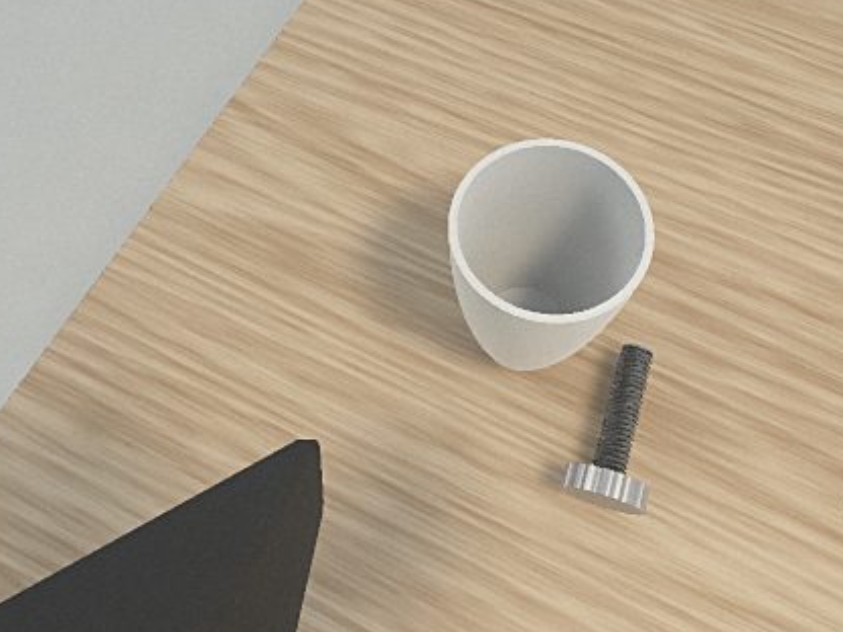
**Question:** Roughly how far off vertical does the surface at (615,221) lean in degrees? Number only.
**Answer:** 3

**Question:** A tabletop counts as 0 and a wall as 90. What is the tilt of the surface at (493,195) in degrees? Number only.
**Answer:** 87

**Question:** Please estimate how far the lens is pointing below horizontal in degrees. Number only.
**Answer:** 70

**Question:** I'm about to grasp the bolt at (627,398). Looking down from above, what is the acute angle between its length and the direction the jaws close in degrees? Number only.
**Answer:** 72

